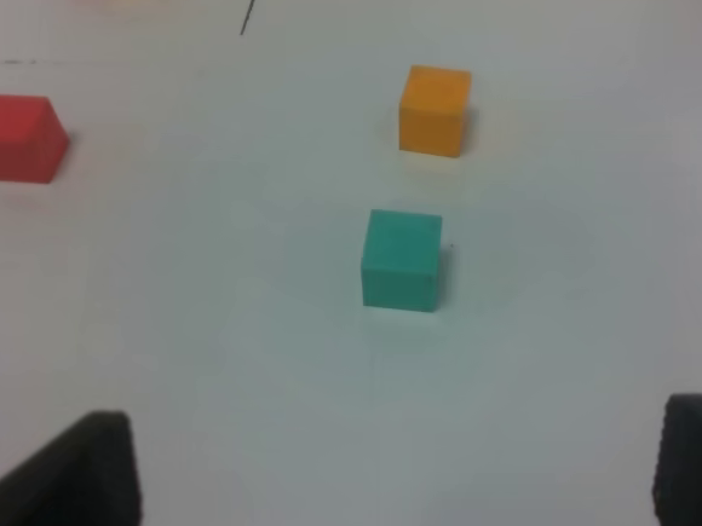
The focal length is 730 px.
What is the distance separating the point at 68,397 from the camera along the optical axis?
1.267ft

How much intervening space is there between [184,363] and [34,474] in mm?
305

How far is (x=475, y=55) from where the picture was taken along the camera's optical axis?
1.794ft

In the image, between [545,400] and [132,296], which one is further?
[132,296]

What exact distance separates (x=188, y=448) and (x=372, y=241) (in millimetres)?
142

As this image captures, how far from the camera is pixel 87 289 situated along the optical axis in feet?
1.41

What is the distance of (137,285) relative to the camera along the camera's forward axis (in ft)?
1.41

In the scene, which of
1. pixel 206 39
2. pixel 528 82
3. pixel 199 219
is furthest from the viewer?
pixel 206 39

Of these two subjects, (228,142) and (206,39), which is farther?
(206,39)

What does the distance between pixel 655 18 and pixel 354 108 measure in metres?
0.25

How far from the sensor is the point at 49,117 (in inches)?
18.68

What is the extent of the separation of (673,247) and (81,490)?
39.6 centimetres

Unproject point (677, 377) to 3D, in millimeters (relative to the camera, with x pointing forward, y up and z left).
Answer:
(373, -59, -166)

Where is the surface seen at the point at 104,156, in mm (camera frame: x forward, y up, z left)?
(499, 72, 167)

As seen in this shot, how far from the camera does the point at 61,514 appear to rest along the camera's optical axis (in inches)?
3.71

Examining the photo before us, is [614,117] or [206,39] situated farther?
[206,39]

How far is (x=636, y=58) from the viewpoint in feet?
1.75

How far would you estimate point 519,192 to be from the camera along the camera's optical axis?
18.05 inches

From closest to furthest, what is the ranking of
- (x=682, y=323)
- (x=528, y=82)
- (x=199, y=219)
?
(x=682, y=323), (x=199, y=219), (x=528, y=82)

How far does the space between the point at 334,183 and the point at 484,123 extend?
0.11 meters

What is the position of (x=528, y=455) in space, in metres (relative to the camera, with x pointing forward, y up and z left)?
(0.353, -0.093, -0.086)

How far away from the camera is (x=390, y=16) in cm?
58.3

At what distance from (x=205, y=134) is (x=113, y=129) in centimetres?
6.6
